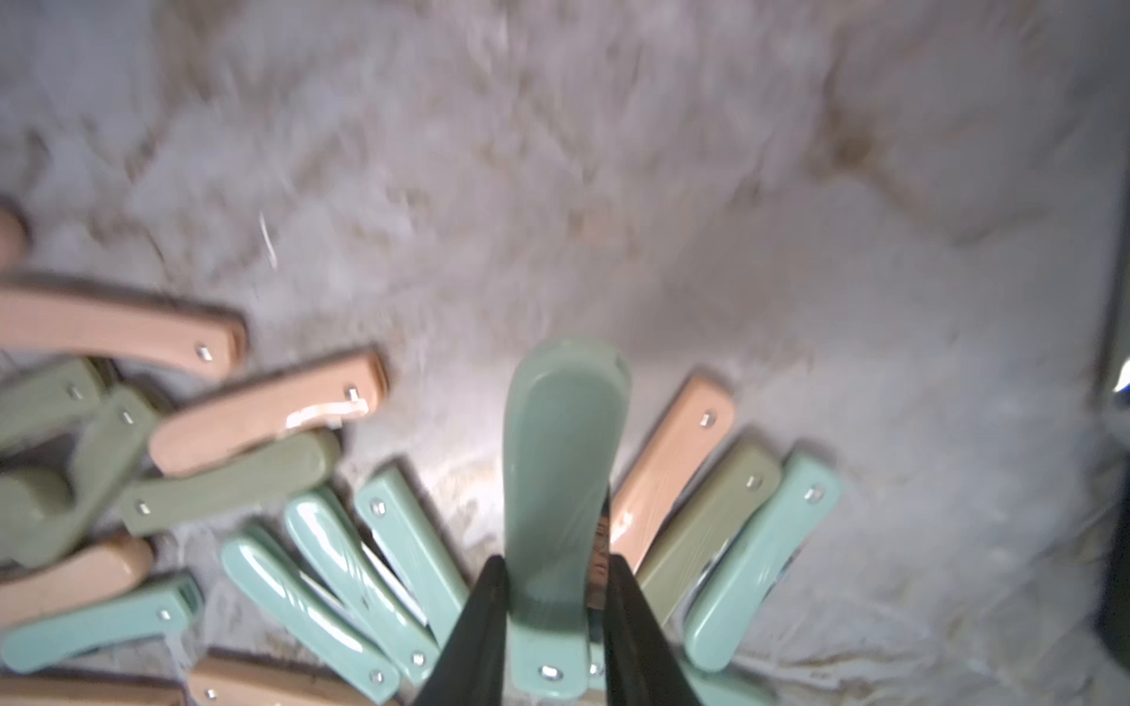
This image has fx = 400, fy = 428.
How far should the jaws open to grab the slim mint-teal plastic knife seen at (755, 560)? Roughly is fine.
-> 2 centimetres
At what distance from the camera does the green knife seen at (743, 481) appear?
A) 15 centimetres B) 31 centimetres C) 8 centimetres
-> A
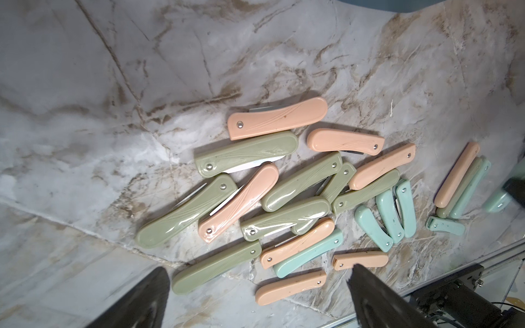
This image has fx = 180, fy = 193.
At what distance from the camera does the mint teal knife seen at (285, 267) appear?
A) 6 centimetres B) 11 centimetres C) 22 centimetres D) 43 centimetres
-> C
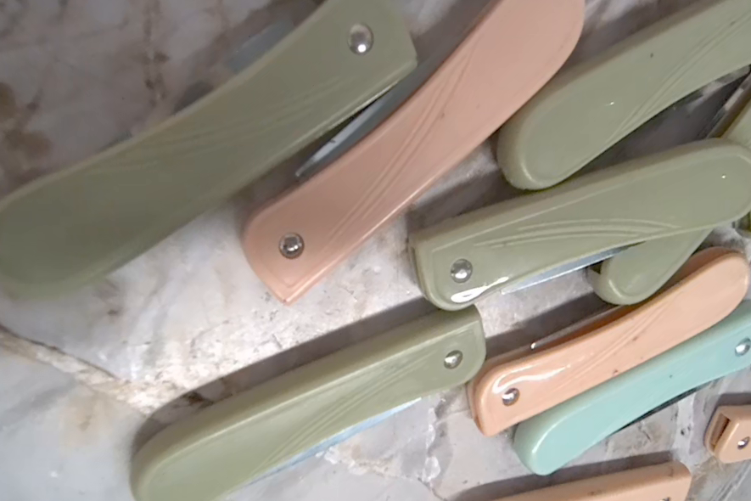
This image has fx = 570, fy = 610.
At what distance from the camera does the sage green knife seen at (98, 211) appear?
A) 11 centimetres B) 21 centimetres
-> A
